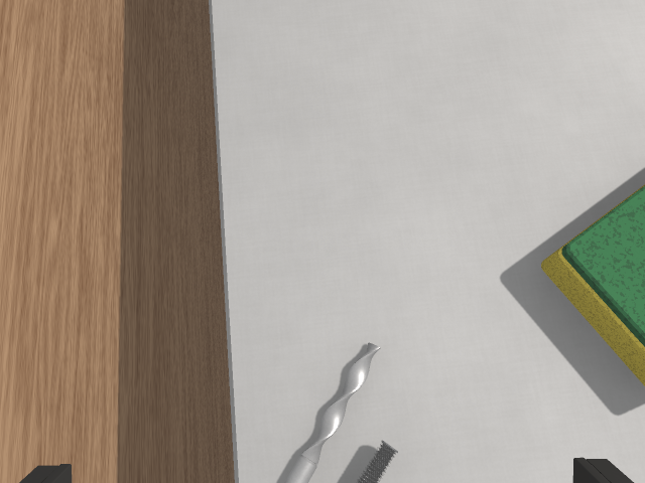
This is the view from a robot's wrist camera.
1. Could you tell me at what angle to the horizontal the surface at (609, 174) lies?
0 deg
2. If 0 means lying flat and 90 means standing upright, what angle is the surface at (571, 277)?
88 deg
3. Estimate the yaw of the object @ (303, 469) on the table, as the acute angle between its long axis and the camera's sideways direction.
59 deg
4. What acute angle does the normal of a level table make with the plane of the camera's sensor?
71 deg
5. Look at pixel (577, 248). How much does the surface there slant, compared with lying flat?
1 deg
